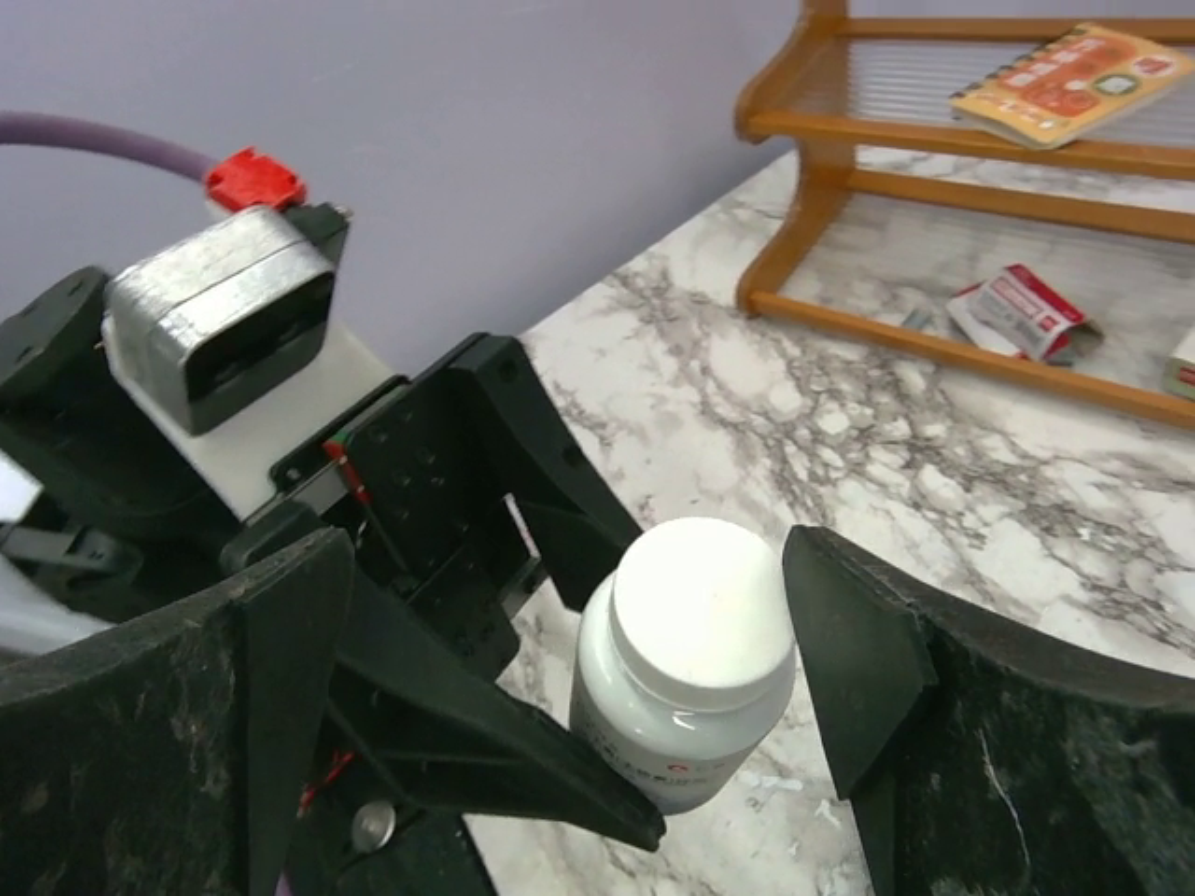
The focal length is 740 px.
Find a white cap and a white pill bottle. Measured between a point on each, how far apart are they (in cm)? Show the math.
White cap: at (699, 607), depth ~ 14.8 cm
White pill bottle: at (686, 644), depth ~ 14.2 cm
Difference in the image plane ~ 0.7 cm
Depth difference = 14.8 - 14.2 = 0.6 cm
Straight-line distance = sqrt(difference in the image plane**2 + depth difference**2) = sqrt(0.7**2 + 0.6**2) = 0.9 cm
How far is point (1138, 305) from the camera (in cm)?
50.9
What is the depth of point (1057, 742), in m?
0.064
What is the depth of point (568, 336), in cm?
68.7
